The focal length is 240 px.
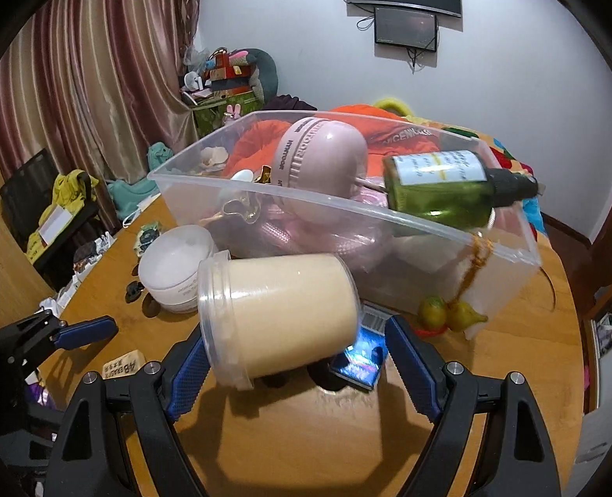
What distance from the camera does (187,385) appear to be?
0.067 m

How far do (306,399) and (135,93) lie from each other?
200.5cm

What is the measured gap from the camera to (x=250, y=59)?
1.315m

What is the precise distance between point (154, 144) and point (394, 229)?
1.912 metres

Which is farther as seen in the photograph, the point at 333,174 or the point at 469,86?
the point at 469,86

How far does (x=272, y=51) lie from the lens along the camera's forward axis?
137.0 centimetres

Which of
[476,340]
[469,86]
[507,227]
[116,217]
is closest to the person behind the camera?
[507,227]

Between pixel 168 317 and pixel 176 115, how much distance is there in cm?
188.8

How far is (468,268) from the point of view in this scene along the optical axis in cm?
9.0

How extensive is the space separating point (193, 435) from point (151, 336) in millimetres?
79

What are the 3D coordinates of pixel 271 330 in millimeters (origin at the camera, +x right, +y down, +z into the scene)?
(-13, 31, 87)

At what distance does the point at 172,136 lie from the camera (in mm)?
1513

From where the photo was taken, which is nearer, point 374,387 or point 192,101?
point 374,387

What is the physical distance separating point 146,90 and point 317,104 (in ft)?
4.260

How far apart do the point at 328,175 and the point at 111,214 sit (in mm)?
1763

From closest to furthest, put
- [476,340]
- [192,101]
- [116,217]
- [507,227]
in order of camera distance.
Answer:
[507,227]
[476,340]
[116,217]
[192,101]

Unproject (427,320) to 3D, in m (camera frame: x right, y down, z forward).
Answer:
(0.062, 0.037, 0.108)

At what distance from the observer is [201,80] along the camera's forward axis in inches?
56.38

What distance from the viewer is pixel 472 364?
11.3 centimetres

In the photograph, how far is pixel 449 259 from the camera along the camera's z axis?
95mm

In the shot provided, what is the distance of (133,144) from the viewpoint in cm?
131.1

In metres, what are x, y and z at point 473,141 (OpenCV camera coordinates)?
(0.156, -0.101, 0.169)

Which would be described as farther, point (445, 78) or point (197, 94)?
point (197, 94)
